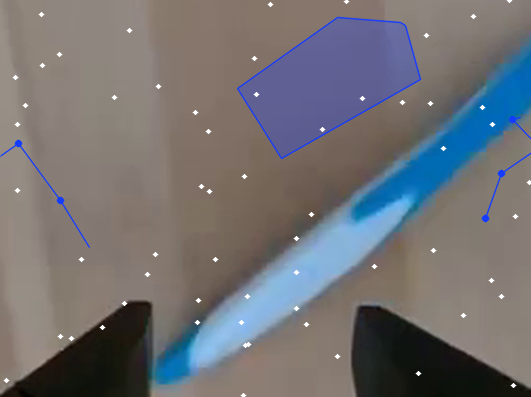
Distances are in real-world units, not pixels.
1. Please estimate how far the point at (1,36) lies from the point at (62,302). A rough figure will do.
6 centimetres
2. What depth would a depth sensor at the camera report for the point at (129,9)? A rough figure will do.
15 centimetres
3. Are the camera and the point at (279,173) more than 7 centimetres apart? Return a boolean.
True
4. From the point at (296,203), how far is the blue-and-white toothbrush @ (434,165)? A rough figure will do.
3 centimetres
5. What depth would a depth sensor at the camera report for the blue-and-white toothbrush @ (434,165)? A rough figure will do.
15 centimetres
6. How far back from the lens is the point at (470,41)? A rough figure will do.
14 centimetres
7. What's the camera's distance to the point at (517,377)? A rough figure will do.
15 centimetres
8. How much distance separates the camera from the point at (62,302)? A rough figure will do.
16 centimetres
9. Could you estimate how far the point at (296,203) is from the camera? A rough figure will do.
15 centimetres
